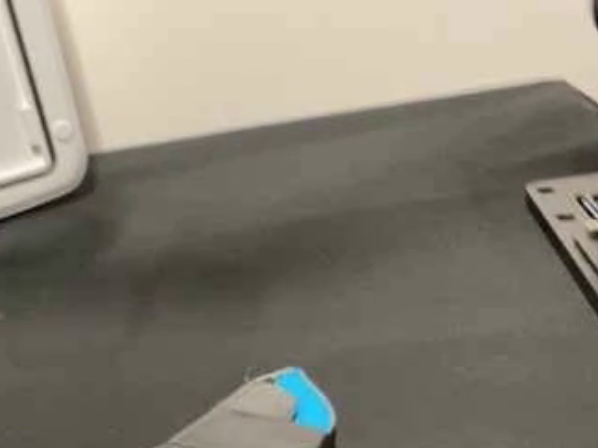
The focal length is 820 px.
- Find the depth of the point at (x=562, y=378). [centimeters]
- Approx. 36.3 centimeters
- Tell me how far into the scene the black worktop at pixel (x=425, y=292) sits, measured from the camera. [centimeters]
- Approx. 45.4 centimeters
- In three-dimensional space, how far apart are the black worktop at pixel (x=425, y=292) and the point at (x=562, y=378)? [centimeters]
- Approx. 10.5 centimeters
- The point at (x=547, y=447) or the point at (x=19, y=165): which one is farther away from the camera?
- The point at (x=19, y=165)
